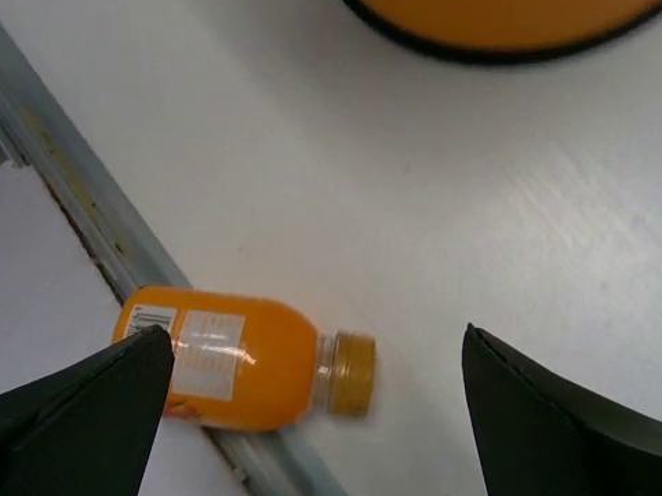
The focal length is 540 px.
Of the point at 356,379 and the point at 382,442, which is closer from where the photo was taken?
the point at 356,379

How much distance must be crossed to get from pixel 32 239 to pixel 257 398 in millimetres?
204

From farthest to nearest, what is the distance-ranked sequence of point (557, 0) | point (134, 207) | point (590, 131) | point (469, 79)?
point (134, 207), point (469, 79), point (590, 131), point (557, 0)

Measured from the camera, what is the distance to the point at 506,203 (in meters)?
0.271

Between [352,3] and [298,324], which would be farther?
[352,3]

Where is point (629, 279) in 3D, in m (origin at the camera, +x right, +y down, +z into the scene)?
(0.141, 0.015, 0.250)

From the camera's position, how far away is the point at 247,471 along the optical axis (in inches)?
11.21

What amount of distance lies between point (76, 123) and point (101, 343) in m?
0.143

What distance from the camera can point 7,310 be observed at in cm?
34.1

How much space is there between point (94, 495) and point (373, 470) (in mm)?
193

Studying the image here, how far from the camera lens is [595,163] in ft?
0.862

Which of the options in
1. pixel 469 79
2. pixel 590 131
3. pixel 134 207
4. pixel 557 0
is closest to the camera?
pixel 557 0

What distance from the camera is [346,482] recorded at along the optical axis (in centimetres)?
27.1

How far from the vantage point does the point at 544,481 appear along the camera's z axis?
8.8 cm

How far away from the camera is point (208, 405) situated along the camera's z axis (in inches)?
9.27

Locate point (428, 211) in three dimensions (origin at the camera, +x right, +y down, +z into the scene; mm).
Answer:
(51, -19, 281)

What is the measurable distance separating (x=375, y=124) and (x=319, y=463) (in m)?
0.183

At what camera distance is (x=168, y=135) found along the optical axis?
0.331 m

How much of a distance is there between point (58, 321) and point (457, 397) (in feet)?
0.788

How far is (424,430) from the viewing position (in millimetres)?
265

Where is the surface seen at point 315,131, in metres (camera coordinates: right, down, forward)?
(-0.009, -0.064, 0.305)

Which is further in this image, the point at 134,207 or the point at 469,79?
the point at 134,207

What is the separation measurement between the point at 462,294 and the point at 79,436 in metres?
0.208
